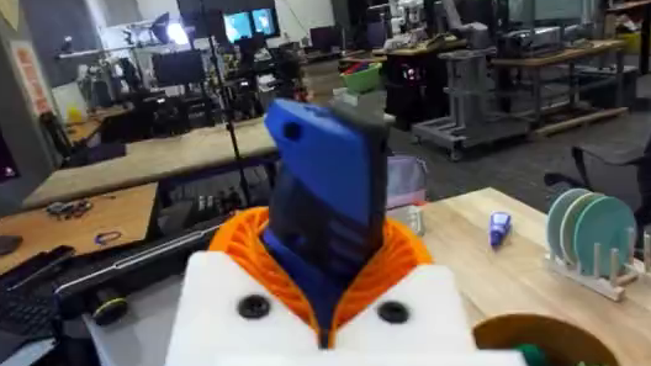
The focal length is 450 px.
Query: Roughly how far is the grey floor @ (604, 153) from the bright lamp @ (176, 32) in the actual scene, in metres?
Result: roughly 5.14 m
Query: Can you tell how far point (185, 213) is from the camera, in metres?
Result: It's about 2.39 m away.
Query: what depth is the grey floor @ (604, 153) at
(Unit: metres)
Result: About 1.72 m from the camera.
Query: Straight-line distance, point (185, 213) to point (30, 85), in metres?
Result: About 1.46 m apart.
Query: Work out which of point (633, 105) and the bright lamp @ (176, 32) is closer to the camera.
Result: Point (633, 105).
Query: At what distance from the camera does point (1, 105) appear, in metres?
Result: Its depth is about 2.63 m.
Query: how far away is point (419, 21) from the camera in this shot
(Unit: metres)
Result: Depth: 4.91 m.
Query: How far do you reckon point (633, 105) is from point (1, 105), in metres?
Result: Somewhere around 5.19 m.
